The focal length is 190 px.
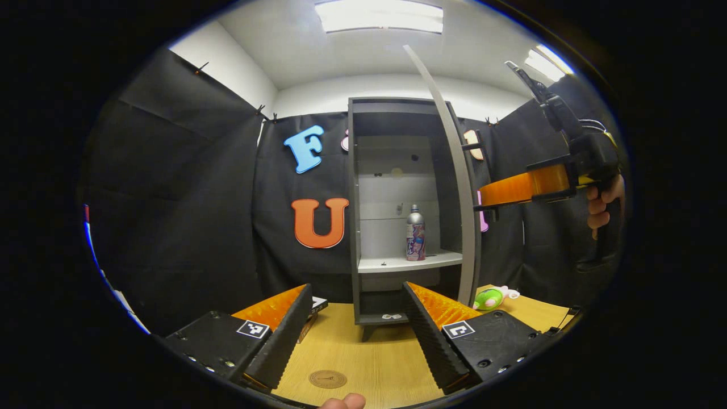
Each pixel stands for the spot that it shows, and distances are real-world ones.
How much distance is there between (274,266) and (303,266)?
0.191 metres

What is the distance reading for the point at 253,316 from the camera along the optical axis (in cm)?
8.0

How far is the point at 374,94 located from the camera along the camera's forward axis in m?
1.499

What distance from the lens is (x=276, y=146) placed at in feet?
3.351

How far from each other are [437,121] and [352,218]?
0.539 metres

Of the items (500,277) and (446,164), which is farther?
(500,277)

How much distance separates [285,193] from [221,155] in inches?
17.98

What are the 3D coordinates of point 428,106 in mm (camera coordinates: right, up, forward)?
(249, 424, 557)

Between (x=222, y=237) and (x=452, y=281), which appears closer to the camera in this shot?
(x=452, y=281)

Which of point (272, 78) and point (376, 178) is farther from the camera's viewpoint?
point (272, 78)

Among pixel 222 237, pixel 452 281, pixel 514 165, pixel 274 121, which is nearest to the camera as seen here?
pixel 452 281

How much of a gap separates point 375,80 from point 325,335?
2.341 meters

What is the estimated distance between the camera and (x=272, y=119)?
3.698ft

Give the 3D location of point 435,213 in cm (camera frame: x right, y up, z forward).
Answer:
(31.6, -4.0, 73.6)

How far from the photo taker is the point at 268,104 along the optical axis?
60.79 inches

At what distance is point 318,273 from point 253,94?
2004mm

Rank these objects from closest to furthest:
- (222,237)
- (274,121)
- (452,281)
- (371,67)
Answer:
(452,281)
(222,237)
(274,121)
(371,67)

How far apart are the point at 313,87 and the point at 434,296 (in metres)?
2.243

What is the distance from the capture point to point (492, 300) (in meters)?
0.470

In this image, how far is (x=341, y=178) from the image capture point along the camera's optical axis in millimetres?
985

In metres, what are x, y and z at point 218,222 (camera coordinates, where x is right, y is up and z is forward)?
(-0.702, -0.093, 0.685)

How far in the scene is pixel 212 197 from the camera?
2.178 ft

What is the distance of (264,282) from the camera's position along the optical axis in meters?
0.852
